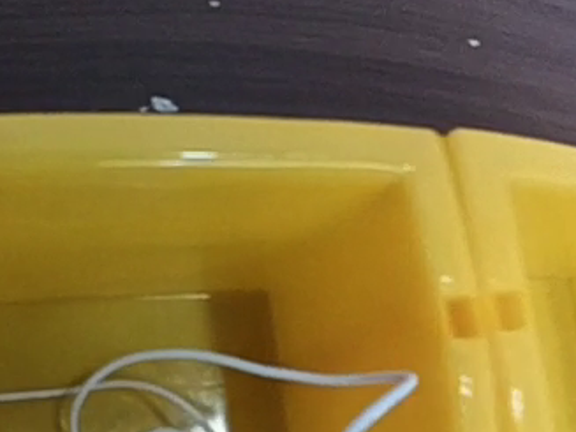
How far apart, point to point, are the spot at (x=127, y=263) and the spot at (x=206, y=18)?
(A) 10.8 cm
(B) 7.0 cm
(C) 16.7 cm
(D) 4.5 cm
(A)
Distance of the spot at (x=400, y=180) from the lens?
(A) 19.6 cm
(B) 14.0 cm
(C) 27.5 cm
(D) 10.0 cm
(D)
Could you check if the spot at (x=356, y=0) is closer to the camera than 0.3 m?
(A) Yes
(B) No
(A)
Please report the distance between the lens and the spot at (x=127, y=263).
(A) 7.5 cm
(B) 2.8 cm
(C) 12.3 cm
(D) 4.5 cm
(C)
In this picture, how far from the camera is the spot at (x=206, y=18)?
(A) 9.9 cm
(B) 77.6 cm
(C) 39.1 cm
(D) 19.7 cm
(D)
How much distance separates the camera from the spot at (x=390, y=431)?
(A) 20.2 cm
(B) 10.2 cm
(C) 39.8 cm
(B)
